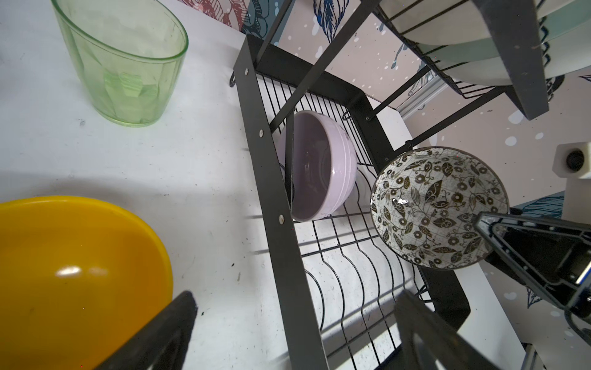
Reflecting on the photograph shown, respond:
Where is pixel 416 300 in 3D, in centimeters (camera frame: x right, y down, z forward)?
(4.8, 4.4, 8.2)

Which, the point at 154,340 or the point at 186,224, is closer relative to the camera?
the point at 154,340

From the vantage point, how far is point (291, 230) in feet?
0.604

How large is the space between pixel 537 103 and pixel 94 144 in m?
0.429

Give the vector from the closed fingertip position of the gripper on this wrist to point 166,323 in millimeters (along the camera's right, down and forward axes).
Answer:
(-45, -3, -19)

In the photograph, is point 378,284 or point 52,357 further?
point 378,284

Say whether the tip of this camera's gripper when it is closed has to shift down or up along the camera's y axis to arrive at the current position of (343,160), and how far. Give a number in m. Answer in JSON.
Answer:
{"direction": "up", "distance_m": 0.068}

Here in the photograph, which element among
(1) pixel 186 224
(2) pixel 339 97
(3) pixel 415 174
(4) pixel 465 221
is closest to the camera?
(1) pixel 186 224

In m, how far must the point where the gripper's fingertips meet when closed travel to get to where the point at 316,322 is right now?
0.079

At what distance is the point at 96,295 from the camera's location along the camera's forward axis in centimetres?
14.5

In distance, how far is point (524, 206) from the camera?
545 millimetres

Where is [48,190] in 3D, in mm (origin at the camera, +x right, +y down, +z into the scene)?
(-190, 8, 161)

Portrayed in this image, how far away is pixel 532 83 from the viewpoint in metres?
0.167

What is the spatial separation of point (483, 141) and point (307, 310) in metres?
0.746

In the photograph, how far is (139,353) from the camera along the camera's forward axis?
63mm

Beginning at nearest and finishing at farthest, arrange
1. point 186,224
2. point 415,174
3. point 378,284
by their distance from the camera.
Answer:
point 186,224, point 415,174, point 378,284

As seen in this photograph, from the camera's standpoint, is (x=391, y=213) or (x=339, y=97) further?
(x=339, y=97)

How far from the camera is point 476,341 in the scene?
0.395m

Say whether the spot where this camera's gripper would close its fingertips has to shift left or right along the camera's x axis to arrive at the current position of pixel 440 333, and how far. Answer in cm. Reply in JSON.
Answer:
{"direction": "right", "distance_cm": 4.9}

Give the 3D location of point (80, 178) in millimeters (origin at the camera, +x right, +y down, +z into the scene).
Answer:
(-180, -1, 175)

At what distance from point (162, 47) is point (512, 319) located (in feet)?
2.975

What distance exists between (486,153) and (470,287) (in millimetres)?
370

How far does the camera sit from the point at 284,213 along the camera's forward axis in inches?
7.66

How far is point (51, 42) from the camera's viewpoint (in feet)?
0.686

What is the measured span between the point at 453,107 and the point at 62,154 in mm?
912

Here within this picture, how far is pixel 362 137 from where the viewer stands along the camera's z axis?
0.451 m

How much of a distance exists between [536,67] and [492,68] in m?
0.034
